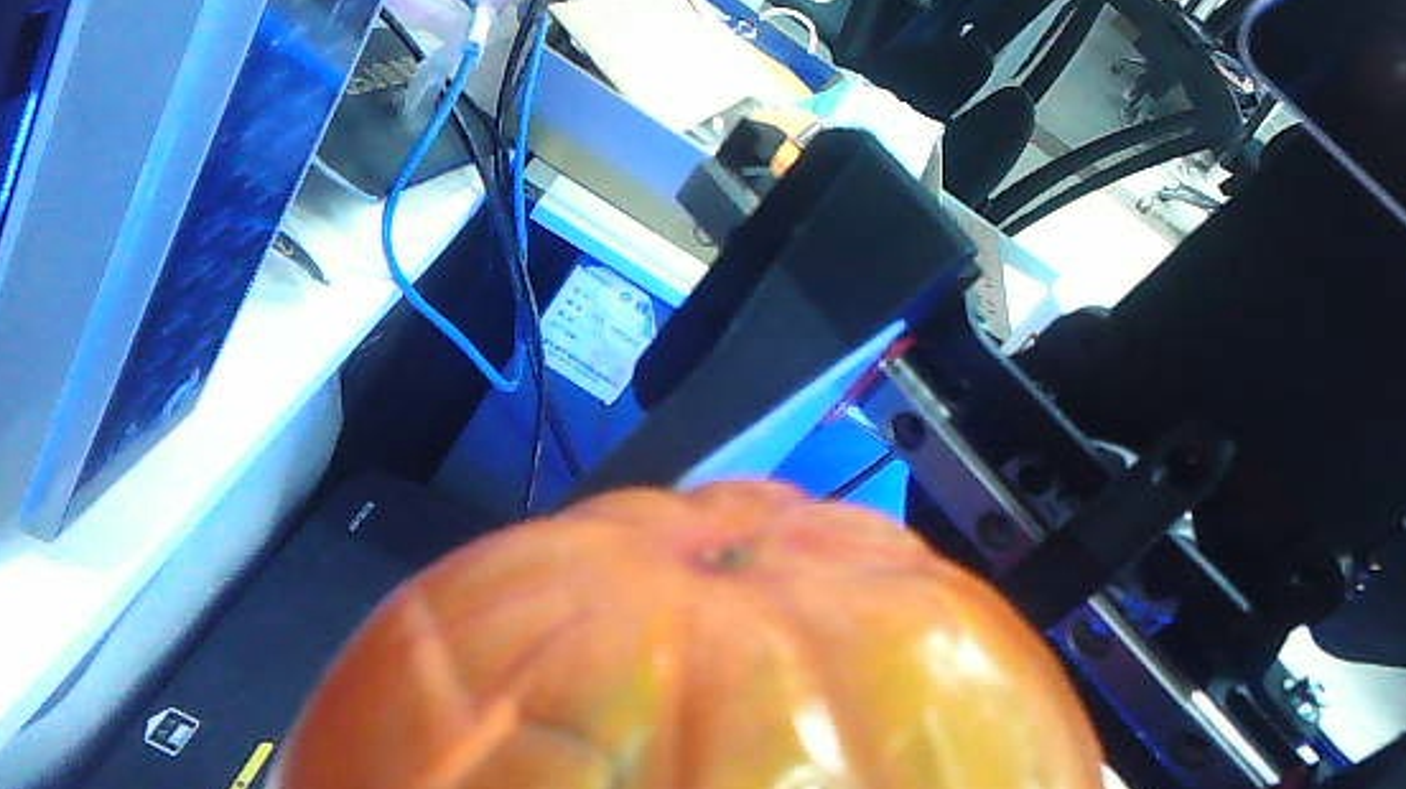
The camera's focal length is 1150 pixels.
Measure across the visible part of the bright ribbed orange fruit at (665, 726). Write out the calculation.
True span ≈ 6.0 cm
Edges: (299, 726), (1088, 726)
Span in the image = 1088 − 299 = 789 px
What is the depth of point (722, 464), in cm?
13.0
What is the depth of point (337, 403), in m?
0.79
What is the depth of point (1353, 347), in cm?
16.6
